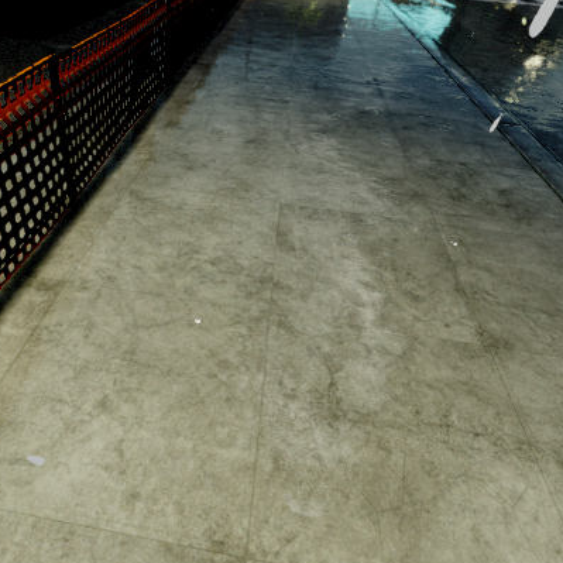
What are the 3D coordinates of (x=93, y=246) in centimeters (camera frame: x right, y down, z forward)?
(-128, -24, 293)

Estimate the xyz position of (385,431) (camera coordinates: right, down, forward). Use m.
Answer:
(0.46, 0.67, 2.28)

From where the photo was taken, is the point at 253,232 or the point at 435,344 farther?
the point at 253,232

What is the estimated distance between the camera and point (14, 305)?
96.5 inches

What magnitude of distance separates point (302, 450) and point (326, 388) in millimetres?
362

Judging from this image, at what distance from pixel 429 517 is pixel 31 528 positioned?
154 centimetres

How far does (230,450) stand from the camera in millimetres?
2070

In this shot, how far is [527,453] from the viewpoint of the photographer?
2.32m

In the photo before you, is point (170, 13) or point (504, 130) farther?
point (504, 130)

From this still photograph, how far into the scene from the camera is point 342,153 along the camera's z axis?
454 centimetres

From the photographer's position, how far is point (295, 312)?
276 centimetres

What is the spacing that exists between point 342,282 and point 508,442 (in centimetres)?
119

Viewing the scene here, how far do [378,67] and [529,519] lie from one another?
6838 mm

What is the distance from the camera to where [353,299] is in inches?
115

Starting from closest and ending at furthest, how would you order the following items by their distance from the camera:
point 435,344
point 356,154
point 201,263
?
point 435,344, point 201,263, point 356,154

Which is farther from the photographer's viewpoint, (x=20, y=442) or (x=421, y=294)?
(x=421, y=294)

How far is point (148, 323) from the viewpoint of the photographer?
2514 millimetres

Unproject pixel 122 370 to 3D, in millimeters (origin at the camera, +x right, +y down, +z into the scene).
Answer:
(-811, 437, 2265)

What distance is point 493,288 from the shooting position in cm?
321

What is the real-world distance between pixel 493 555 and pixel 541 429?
2.36ft

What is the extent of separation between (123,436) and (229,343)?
0.72 m

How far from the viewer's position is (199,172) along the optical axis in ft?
12.7

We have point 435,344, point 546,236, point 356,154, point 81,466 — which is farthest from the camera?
point 356,154
